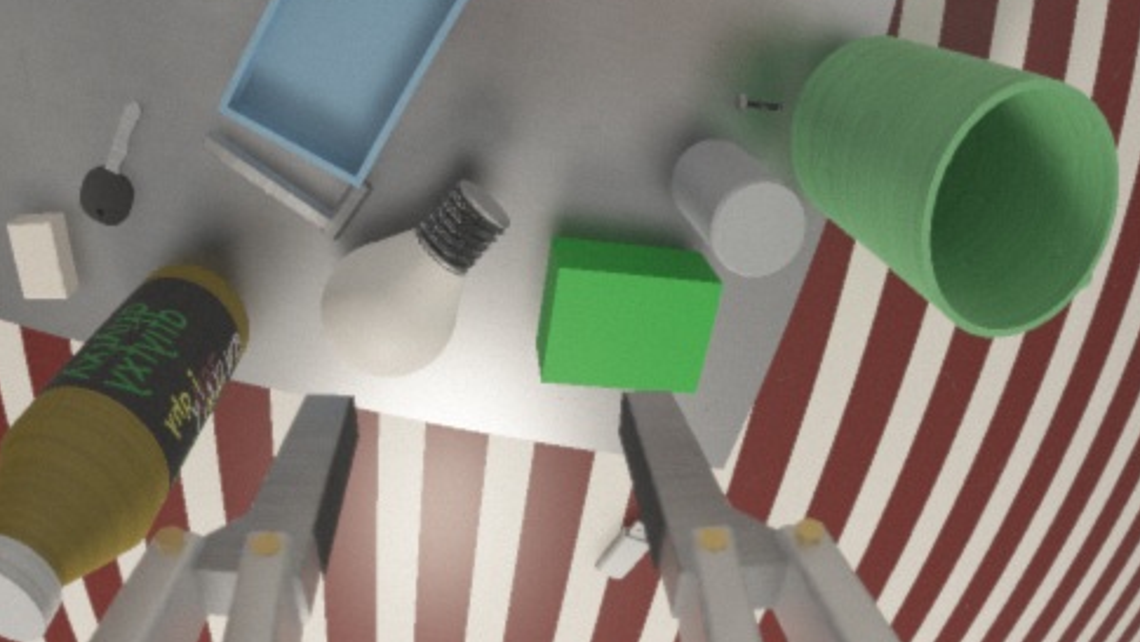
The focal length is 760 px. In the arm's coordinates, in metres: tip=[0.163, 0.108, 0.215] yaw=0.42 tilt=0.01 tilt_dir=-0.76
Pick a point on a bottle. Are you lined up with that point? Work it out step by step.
Bottle: at (102, 447)
Spot straight below the gripper: (484, 177)
Gap right in the image ≈ -0.116 m
Gap up in the image ≈ -0.044 m
Image right, in the arm's axes = (cos(yaw), sin(yaw)) = (cos(0.42), sin(0.42)) = (0.913, 0.408)
Image up, in the arm's axes = (-sin(yaw), cos(yaw)) = (-0.408, 0.913)
Move = gap right * image right + gap up * image up = -0.116 * (0.913, 0.408) + (-0.044) * (-0.408, 0.913) = (-0.088, -0.087) m
Target = tip + move = (0.163, 0.108) + (-0.088, -0.087) = (0.075, 0.021) m
Length of the move = sqrt((-0.088)^2 + (-0.087)^2) = 0.124 m
Lined up (within 0.02 m)? 0.124 >= 0.02, so no
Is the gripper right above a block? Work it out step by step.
Block: at (626, 316)
Spot straight below the gripper: (484, 177)
Gap right in the image ≈ 0.053 m
Gap up in the image ≈ -0.046 m
Image right, in the arm's axes = (cos(yaw), sin(yaw)) = (cos(0.42), sin(0.42)) = (0.913, 0.408)
Image up, in the arm's axes = (-sin(yaw), cos(yaw)) = (-0.408, 0.913)
Move = gap right * image right + gap up * image up = 0.053 * (0.913, 0.408) + (-0.046) * (-0.408, 0.913) = (0.067, -0.020) m
Target = tip + move = (0.163, 0.108) + (0.067, -0.020) = (0.230, 0.088) m
Length of the move = sqrt(0.067^2 + (-0.020)^2) = 0.070 m
Lined up (within 0.02 m)? 0.070 >= 0.02, so no
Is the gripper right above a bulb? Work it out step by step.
Bulb: at (410, 288)
Spot straight below the gripper: (484, 177)
Gap right in the image ≈ -0.027 m
Gap up in the image ≈ -0.027 m
Image right, in the arm's axes = (cos(yaw), sin(yaw)) = (cos(0.42), sin(0.42)) = (0.913, 0.408)
Image up, in the arm's axes = (-sin(yaw), cos(yaw)) = (-0.408, 0.913)
Move = gap right * image right + gap up * image up = -0.027 * (0.913, 0.408) + (-0.027) * (-0.408, 0.913) = (-0.014, -0.036) m
Target = tip + move = (0.163, 0.108) + (-0.014, -0.036) = (0.149, 0.072) m
Length of the move = sqrt((-0.014)^2 + (-0.036)^2) = 0.039 m
Lined up (within 0.02 m)? 0.039 >= 0.02, so no
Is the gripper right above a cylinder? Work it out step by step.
Cylinder: at (739, 208)
Spot straight below the gripper: (484, 177)
Gap right in the image ≈ 0.085 m
Gap up in the image ≈ 0.006 m, after correcting for the viewing angle (in raw pixels, the point is below the landing spot)
Image right, in the arm's axes = (cos(yaw), sin(yaw)) = (cos(0.42), sin(0.42)) = (0.913, 0.408)
Image up, in the arm's axes = (-sin(yaw), cos(yaw)) = (-0.408, 0.913)
Move = gap right * image right + gap up * image up = 0.085 * (0.913, 0.408) + 0.006 * (-0.408, 0.913) = (0.075, 0.040) m
Target = tip + move = (0.163, 0.108) + (0.075, 0.040) = (0.238, 0.148) m
Length of the move = sqrt(0.075^2 + 0.040^2) = 0.085 m
Lined up (within 0.02 m)? 0.085 >= 0.02, so no
